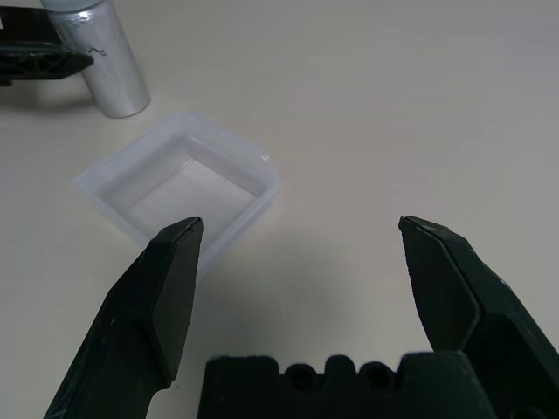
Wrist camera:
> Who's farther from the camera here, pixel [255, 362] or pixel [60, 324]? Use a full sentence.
Given pixel [255, 362] and pixel [60, 324], the farther one from the lens is pixel [60, 324].
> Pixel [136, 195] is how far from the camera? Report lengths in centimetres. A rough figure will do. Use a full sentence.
The camera is separated from pixel [136, 195] by 28 cm.
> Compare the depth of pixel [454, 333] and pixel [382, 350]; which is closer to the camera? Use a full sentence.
Weighing pixel [454, 333] against pixel [382, 350] for camera distance, the nearer is pixel [454, 333].
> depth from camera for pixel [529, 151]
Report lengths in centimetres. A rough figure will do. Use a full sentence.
In camera coordinates, pixel [529, 151] has a depth of 28 cm.
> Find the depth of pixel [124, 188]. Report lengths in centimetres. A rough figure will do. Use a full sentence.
In camera coordinates, pixel [124, 188] has a depth of 28 cm.
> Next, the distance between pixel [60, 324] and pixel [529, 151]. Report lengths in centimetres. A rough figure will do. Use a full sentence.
The vector from pixel [60, 324] to pixel [529, 151] has a length of 38 cm.
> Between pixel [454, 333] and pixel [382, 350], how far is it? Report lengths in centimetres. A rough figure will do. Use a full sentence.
Pixel [454, 333] lies at a distance from pixel [382, 350] of about 12 cm.
